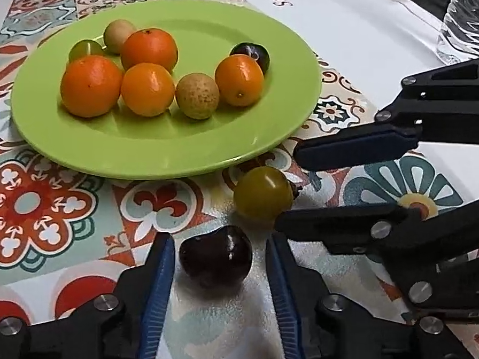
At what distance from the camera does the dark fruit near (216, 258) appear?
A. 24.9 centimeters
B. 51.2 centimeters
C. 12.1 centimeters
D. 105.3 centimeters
C
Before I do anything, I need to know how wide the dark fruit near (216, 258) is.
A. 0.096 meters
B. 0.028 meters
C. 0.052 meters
B
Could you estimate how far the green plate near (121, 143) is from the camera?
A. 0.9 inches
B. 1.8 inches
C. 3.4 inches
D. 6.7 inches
D
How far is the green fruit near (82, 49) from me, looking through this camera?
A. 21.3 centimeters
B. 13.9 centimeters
A
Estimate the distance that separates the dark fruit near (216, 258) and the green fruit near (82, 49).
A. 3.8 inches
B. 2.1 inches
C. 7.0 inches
C
